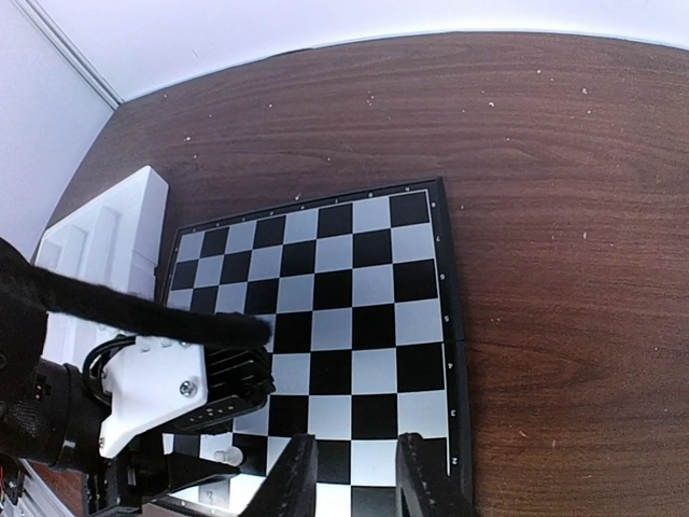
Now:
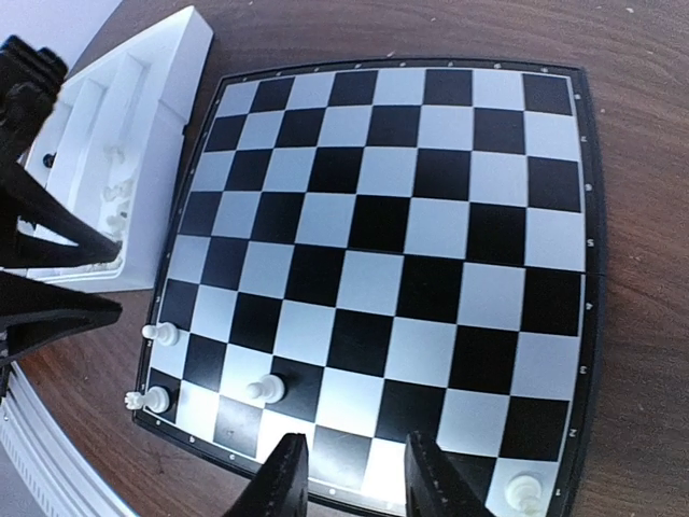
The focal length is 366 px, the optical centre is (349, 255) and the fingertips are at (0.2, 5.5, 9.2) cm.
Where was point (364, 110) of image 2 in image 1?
[277, 249]
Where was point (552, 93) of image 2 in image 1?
[413, 207]
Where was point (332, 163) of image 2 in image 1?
[258, 292]
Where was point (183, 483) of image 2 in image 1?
out of view
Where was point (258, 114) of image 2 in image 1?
[206, 259]
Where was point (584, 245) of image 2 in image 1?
[441, 321]
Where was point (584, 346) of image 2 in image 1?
[450, 395]
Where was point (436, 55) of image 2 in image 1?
[328, 193]
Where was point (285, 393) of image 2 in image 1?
[244, 458]
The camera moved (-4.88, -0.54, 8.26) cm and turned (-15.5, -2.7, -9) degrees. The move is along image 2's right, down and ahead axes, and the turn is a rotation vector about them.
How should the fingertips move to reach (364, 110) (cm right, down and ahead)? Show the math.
In image 1: (277, 249)
Lens distortion: small
Corrected for the turn = (277, 249) rotated by (15.5, 2.7, 9) degrees = (302, 137)
Parallax in x = 302 − 364 = -62 px
Pixels from centre = 302 − 349 = -47 px
Depth = (focal length × move right − pixels from centre × move ahead) ÷ parallax = (366 × (-4.88) − (-47) × 8.26) ÷ (-62) = (-1786.08 − (-388.22)) ÷ (-62) = -1397.86 ÷ (-62) = 22.5 cm
Right of the camera ≈ 0.9 cm
Down from the camera ≈ -9.5 cm
Offset = (right, down, depth) − fingertips = (0.9, -9.5, 22.5) − (0.2, 5.5, 9.2) = (0.7, -15.0, 13.3) cm
Between the fingers? no
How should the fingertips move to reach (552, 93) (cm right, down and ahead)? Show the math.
In image 1: (413, 207)
Lens distortion: too large to triangulate
Depth ≈ 18.7 cm
Right of the camera ≈ 12.6 cm
Down from the camera ≈ -10.0 cm
Offset = (right, down, depth) − fingertips = (12.6, -10.0, 18.7) − (0.2, 5.5, 9.2) = (12.4, -15.5, 9.5) cm
Between the fingers? no
